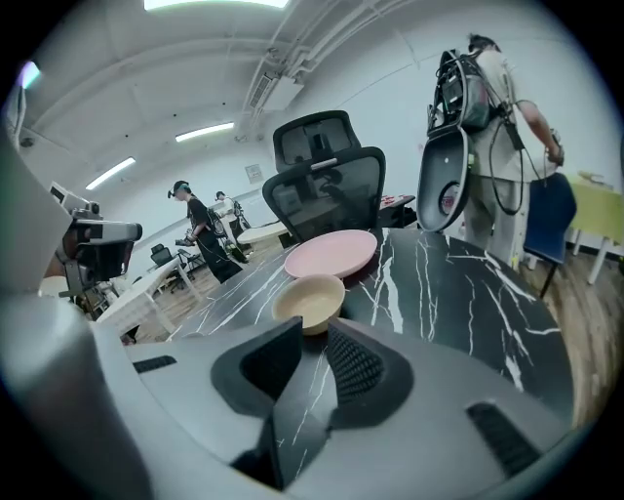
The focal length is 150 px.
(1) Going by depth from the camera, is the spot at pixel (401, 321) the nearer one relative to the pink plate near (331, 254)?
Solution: yes
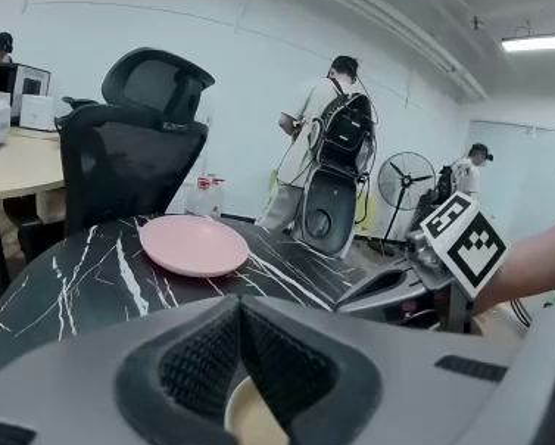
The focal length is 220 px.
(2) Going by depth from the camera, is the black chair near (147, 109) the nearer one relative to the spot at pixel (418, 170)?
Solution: yes
